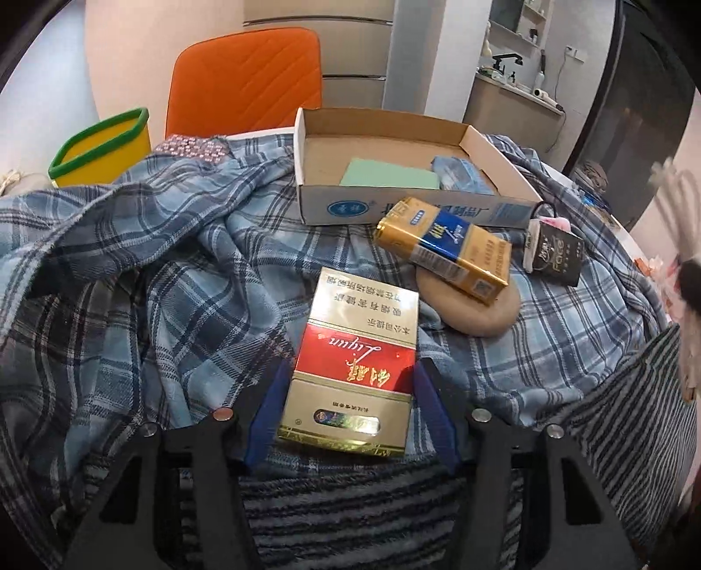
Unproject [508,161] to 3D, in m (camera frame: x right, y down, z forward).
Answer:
(0.188, -0.155, 0.250)

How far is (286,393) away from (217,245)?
111 millimetres

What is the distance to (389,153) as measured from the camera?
288mm

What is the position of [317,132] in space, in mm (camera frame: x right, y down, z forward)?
(-40, -204, 299)

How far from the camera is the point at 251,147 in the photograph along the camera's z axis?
0.917 ft

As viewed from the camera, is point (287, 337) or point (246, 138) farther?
point (246, 138)

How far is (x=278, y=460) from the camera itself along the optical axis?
0.329 ft

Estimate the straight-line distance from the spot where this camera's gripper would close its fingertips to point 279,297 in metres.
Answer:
0.063

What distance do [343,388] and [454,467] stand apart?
5.8 cm

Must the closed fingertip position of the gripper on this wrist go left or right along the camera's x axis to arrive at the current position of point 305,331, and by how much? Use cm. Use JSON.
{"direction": "left", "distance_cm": 1.9}

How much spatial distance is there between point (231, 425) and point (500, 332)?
161mm

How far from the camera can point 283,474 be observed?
0.097 m

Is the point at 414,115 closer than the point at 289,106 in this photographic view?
Yes

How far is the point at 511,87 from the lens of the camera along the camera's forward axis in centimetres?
87.7

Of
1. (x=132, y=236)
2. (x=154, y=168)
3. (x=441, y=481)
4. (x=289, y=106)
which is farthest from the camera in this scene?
(x=289, y=106)

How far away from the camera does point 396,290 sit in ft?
0.463

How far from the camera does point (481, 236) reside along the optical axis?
0.167m

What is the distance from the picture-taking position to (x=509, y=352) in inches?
6.13

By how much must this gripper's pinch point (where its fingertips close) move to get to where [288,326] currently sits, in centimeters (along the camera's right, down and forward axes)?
(-3.5, -1.5, 2.6)

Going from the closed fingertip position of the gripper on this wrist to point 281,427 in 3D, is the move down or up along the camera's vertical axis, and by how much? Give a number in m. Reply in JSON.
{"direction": "down", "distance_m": 0.020}

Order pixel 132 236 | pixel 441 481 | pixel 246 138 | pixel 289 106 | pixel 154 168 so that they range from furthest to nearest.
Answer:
pixel 289 106 > pixel 246 138 > pixel 154 168 > pixel 132 236 > pixel 441 481

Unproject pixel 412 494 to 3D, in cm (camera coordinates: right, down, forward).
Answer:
(2.5, 7.8, 8.1)

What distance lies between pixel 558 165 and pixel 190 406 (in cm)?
222.9

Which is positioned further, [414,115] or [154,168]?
[414,115]

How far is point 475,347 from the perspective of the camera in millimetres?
158

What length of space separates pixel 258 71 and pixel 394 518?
2.172ft

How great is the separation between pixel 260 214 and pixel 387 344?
6.43 inches
